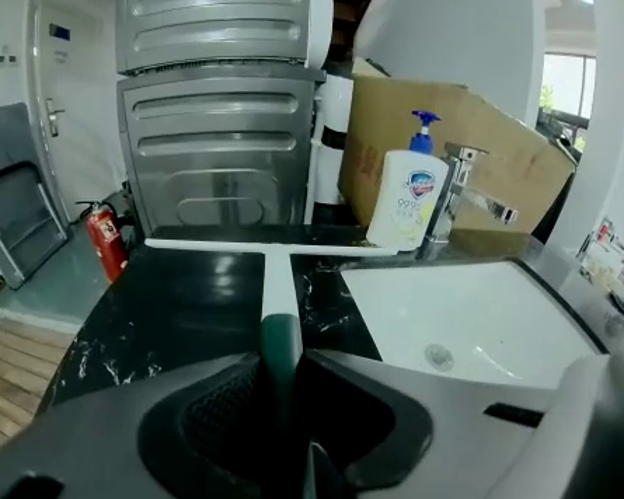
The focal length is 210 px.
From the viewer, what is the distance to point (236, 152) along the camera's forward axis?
494 millimetres

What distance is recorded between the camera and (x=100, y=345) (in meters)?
0.187

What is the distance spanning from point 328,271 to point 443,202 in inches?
11.46

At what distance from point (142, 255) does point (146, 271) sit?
0.051 metres

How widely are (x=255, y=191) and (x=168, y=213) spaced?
0.915ft

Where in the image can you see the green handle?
(276, 342)

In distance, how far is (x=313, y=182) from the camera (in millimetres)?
596

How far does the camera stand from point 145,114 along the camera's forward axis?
0.376 meters

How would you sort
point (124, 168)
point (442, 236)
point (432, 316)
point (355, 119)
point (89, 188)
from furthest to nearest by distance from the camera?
point (124, 168)
point (89, 188)
point (355, 119)
point (442, 236)
point (432, 316)

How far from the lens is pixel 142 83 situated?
1.088 ft

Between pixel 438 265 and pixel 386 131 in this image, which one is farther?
pixel 386 131

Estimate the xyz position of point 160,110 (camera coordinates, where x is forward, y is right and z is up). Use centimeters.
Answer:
(38.3, -35.7, 35.3)

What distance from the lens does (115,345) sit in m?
0.193

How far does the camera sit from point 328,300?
30.6cm

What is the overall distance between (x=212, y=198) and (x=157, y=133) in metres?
0.230

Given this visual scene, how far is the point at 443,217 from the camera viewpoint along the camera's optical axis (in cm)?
43.3

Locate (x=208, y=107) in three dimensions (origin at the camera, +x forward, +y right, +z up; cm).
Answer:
(41.6, -23.8, 35.0)

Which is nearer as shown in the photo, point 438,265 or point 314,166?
point 438,265
